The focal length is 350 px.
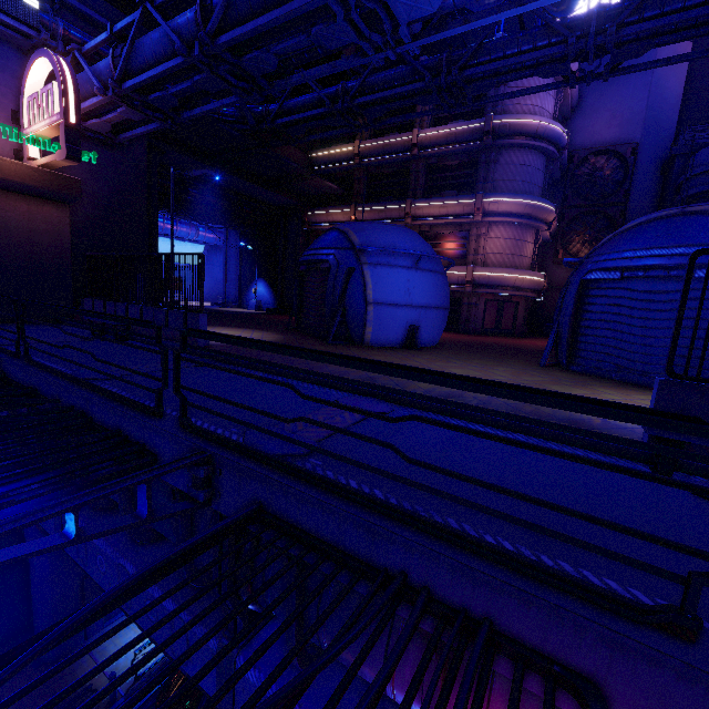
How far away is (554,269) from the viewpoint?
2928cm

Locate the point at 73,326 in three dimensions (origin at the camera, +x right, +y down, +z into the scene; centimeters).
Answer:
(-1106, -111, 1396)

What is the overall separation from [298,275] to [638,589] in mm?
16753

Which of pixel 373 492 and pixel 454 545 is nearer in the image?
pixel 454 545

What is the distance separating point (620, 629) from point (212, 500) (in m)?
3.66

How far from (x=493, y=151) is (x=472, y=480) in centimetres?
2652

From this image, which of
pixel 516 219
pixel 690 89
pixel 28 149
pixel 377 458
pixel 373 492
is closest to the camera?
pixel 373 492

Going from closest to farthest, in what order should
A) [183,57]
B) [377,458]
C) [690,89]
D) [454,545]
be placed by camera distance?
[454,545], [377,458], [183,57], [690,89]

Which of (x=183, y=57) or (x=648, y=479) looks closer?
(x=648, y=479)

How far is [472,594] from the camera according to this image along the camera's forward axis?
2455 mm

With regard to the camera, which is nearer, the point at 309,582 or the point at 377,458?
the point at 309,582

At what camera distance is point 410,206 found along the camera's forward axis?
25766 millimetres

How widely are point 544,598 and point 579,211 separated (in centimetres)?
3230

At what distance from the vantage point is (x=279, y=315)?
3008cm

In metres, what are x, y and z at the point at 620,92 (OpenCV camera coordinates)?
(19.59, -19.26, 26.06)

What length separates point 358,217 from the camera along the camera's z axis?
28391 mm

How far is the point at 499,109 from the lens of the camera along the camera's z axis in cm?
2283

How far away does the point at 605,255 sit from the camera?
10.8 meters

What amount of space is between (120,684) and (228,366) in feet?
24.4

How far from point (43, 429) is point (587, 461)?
6.33 m

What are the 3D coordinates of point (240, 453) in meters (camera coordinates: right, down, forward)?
(-1.23, 1.08, 3.86)

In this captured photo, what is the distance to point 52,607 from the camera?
44.0 ft

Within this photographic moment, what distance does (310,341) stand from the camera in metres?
14.1
